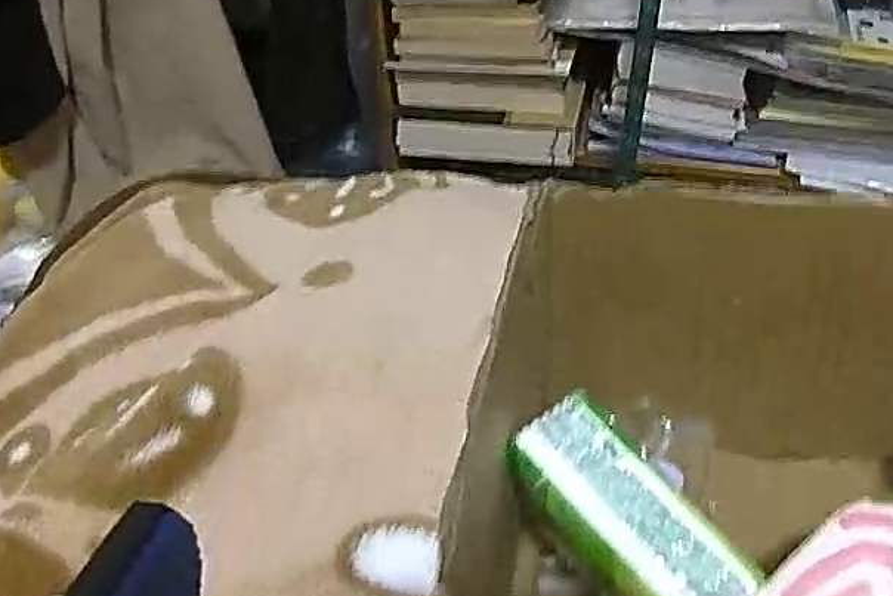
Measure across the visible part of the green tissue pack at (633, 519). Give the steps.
Real span: about 3.1 cm
Opposite edges: (583, 569), (669, 484)
Span in the image = sqrt((669 - 583)^2 + (569 - 484)^2) = 121 px
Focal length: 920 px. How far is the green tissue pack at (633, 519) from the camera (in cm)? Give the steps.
Distance from the camera = focal length * real span / span in the image = 920 * 3.1 / 121 = 23.6 cm
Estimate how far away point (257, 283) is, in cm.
40.8
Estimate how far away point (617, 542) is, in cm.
21.8
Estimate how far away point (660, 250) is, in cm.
27.0
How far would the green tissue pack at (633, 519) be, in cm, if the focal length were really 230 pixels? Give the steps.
Distance from the camera = focal length * real span / span in the image = 230 * 3.1 / 121 = 5.9 cm
